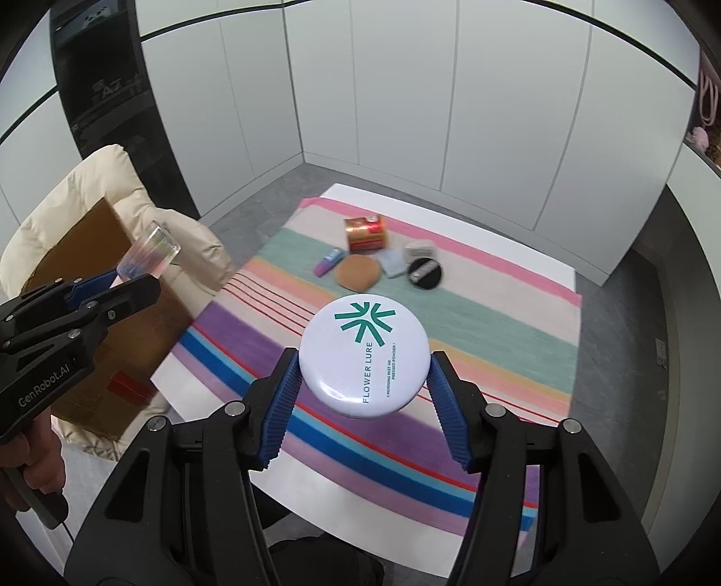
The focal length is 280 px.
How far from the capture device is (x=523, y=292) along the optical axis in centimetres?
39.2

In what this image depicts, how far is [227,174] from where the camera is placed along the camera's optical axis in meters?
1.204

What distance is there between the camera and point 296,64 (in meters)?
1.087

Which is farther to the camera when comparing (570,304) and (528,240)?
(528,240)

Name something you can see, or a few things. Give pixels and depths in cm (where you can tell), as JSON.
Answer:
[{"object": "purple tube", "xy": [328, 262], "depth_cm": 42.5}, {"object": "black round compact", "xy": [425, 273], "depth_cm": 40.2}, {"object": "tan sponge", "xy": [358, 273], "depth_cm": 41.2}, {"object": "small grey case", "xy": [419, 248], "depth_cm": 41.4}, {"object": "copper-red can", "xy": [364, 232], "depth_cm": 42.0}, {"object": "cream padded jacket", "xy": [113, 189]}]

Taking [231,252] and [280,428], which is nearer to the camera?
[280,428]

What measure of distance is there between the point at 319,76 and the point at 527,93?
963 mm

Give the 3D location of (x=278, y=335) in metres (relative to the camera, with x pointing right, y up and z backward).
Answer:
(-0.114, -0.071, -0.364)

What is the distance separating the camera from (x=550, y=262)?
429 millimetres

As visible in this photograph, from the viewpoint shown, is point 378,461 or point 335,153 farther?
point 335,153

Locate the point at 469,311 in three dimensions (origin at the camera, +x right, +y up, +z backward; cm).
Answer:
(15.5, -4.0, -37.7)

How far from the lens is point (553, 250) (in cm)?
101.1

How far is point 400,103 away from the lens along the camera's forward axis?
38.91 inches

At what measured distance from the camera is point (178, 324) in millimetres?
360

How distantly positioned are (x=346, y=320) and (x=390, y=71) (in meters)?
1.194

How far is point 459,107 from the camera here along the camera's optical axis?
0.861m

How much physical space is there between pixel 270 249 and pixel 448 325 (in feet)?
1.049

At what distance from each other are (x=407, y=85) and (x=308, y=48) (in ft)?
1.876
